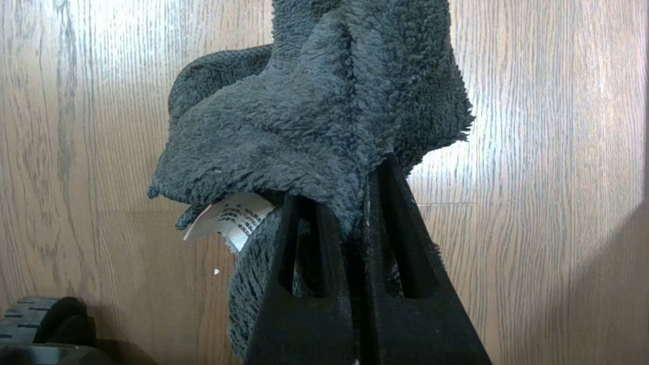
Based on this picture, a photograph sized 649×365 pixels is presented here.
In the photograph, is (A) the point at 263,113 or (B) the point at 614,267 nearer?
(A) the point at 263,113

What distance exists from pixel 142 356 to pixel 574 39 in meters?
0.725

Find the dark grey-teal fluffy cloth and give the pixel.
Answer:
(332, 79)

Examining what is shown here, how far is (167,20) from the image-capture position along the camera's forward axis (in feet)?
1.906

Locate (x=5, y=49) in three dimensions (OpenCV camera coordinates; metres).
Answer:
(-0.425, -0.177, 0.575)

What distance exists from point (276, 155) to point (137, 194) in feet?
1.764

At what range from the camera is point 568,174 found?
2.041 ft

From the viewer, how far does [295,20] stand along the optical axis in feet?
0.406

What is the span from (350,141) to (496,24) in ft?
1.884

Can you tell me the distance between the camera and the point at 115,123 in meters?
0.588

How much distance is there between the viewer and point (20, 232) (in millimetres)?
594

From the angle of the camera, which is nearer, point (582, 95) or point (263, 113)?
point (263, 113)

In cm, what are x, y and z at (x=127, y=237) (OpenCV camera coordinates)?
(-26.7, 7.3, 59.9)

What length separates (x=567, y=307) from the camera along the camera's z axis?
634 mm

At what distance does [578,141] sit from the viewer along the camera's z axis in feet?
2.036

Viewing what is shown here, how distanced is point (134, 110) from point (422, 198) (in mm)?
399

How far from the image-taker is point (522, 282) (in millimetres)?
628
